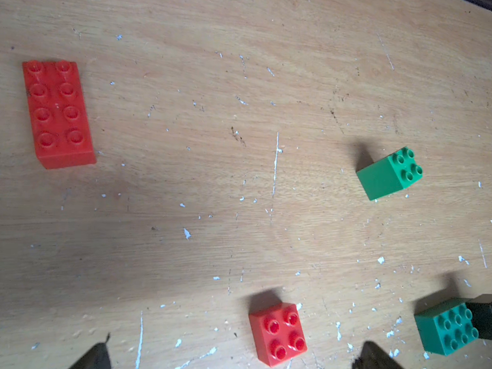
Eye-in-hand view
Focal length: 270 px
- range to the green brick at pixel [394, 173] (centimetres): 24
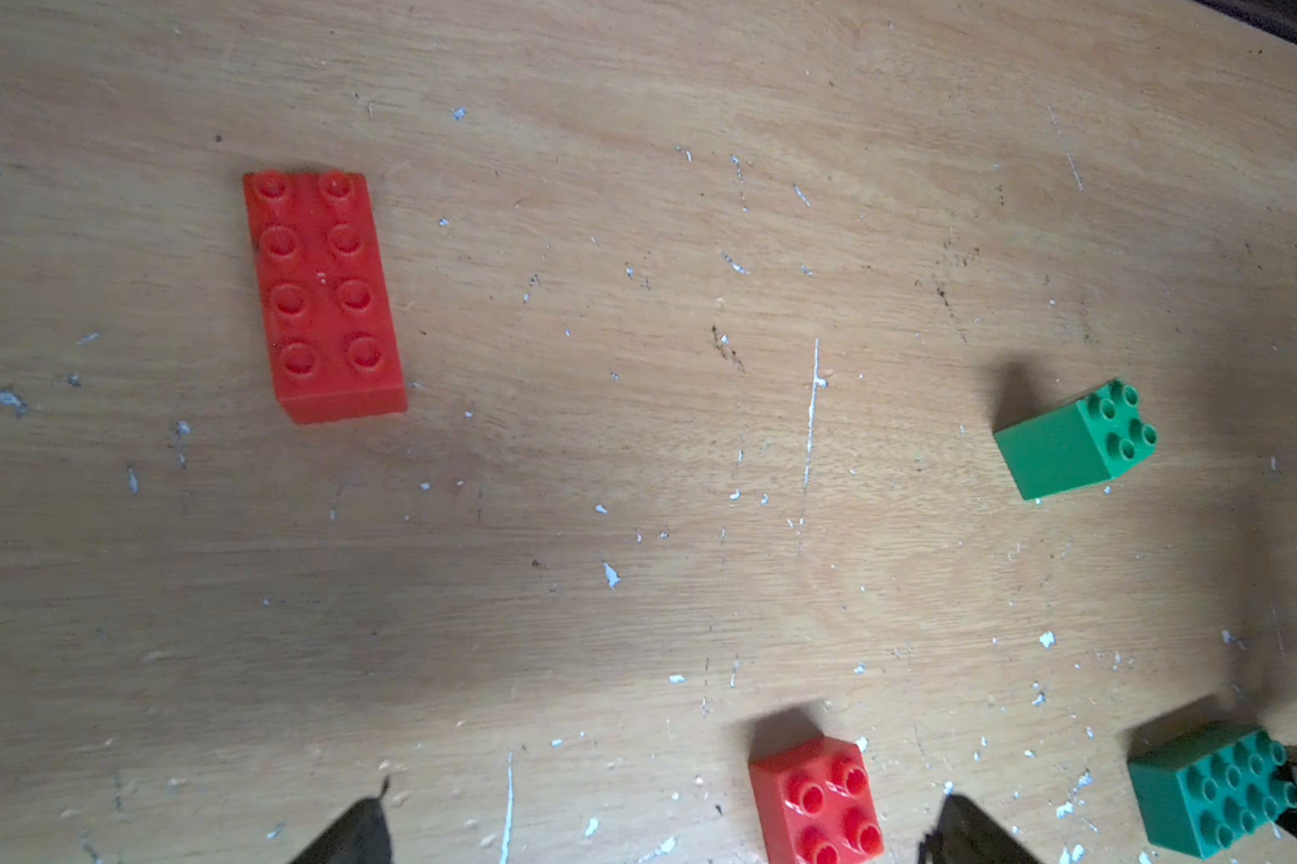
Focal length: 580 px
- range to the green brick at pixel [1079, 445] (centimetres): 23
